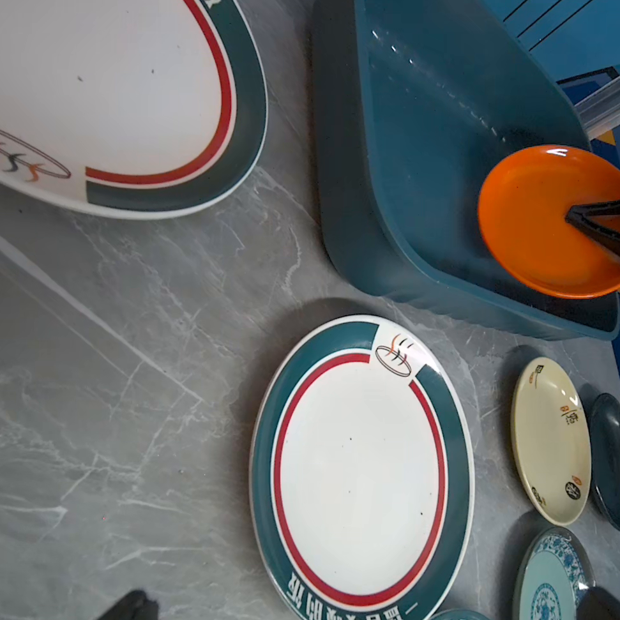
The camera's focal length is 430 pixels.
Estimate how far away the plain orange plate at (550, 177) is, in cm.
37.6
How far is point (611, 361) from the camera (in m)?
0.62
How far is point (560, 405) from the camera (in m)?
0.47
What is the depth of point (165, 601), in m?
0.19
